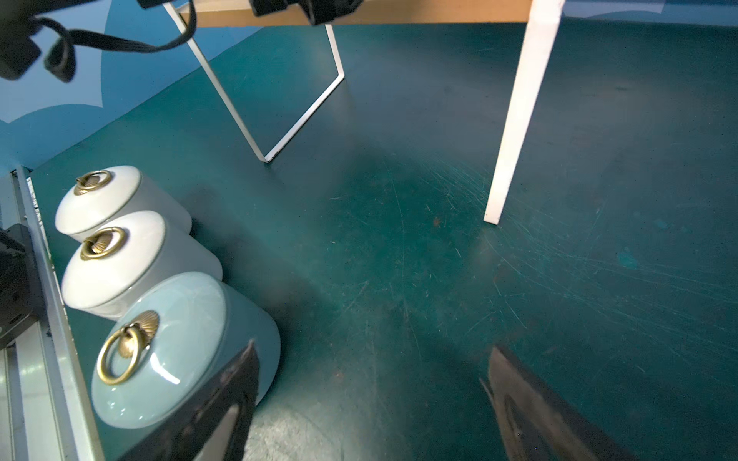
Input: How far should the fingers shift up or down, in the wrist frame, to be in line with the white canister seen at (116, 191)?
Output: up by 0.2 cm
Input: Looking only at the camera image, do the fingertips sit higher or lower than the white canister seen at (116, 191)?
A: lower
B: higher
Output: A
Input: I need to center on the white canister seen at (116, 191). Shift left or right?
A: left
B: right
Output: A
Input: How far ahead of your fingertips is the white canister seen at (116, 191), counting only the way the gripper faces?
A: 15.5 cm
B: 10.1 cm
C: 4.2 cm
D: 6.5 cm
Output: A
